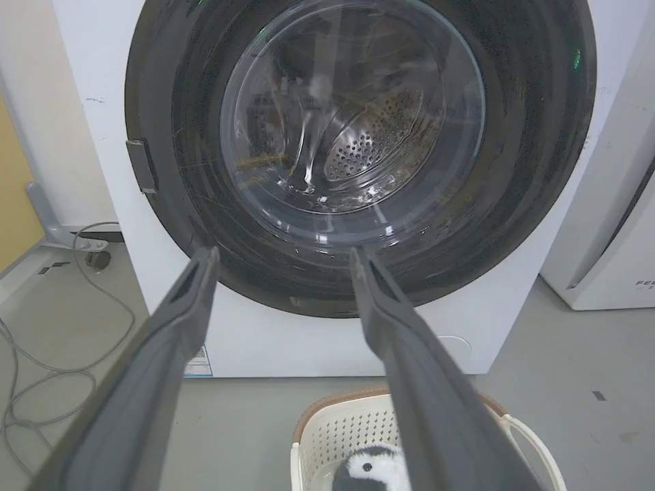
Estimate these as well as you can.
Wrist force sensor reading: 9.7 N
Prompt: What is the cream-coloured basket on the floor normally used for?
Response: A basket of this kind is normally used for holding or carrying items such as laundry.

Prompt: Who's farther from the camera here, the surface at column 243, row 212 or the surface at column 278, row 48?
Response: The surface at column 243, row 212.

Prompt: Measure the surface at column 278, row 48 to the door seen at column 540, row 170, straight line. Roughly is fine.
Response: 32 cm.

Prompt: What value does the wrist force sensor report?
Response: The wrist force sensor reports 9.7 N.

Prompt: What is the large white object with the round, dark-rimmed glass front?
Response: It is a front-loading laundry machine, such as a washing machine.

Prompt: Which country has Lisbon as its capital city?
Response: Portugal

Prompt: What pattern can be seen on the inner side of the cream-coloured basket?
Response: The inner side of the basket has a regular pattern of small holes.

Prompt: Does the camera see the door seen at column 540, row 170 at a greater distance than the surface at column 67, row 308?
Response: No.

